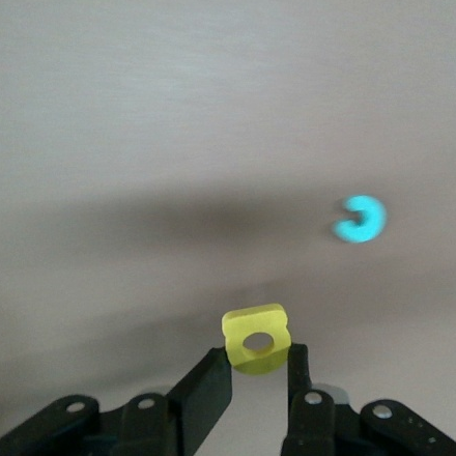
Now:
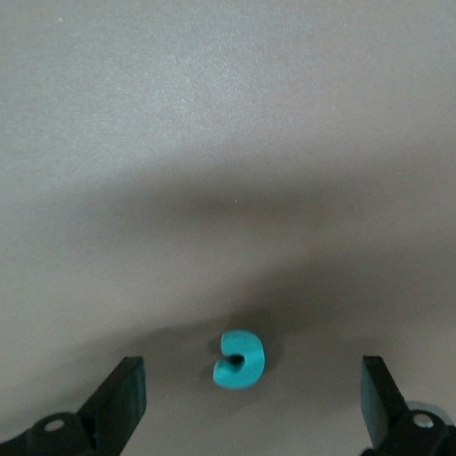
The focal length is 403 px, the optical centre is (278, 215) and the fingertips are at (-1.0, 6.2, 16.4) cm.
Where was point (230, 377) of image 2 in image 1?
[353, 230]
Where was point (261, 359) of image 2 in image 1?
[383, 218]
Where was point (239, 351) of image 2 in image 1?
[367, 208]
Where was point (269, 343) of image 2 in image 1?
[391, 206]
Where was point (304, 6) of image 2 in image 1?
out of view
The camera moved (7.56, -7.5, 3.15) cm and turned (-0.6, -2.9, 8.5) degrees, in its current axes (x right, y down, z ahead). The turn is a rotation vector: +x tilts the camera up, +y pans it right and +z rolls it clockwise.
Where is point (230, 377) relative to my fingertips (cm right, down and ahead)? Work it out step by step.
In image 1: (353, 230)
Lens distortion: small
With the camera's turn undone = (353, 230) rotated by (0.6, 2.9, -8.5) degrees = (375, 213)
Disparity in y = 213 - 377 = -164 px
Pixels from centre = 213 - 215 = -2 px
Depth = (focal length × move down - pixels from centre × move ahead) / disparity = (403 × (-7.5) - (-2) × 3.15) / (-164) = (-3022.5 - (-6.3)) / (-164) = -3016.2 / (-164) = 18.4 cm
Right of the camera = (x - centre x) × depth / focal length = (230 - 278) × 18.4 / 403 = -2.2 cm
Down from the camera = (y - centre y) × depth / focal length = (377 - 215) × 18.4 / 403 = 7.4 cm
From the fingertips = (right, down, depth) - fingertips = (-2.2, 7.4, 18.4) - (-1.0, 6.2, 16.4) = (-1.2, 1.2, 2.0) cm
Would closing now pinch that exact spot? no
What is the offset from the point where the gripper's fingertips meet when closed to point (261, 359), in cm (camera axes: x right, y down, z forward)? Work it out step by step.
In image 1: (383, 218)
Lens distortion: small
With the camera's turn undone = (383, 218) rotated by (0.6, 2.9, -8.5) degrees = (404, 196)
Disparity in y = 196 - 359 = -163 px
Pixels from centre = 196 - 215 = -19 px
Depth = (focal length × move down - pixels from centre × move ahead) / disparity = (403 × (-7.5) - (-19) × 3.15) / (-163) = (-3022.5 - (-59.85)) / (-163) = -2962.65 / (-163) = 18.2 cm
Right of the camera = (x - centre x) × depth / focal length = (261 - 278) × 18.2 / 403 = -0.8 cm
Down from the camera = (y - centre y) × depth / focal length = (359 - 215) × 18.2 / 403 = 6.5 cm
From the fingertips = (right, down, depth) - fingertips = (-0.8, 6.5, 18.2) - (-1.0, 6.2, 16.4) = (0.2, 0.3, 1.8) cm
Would closing now pinch that exact spot? no
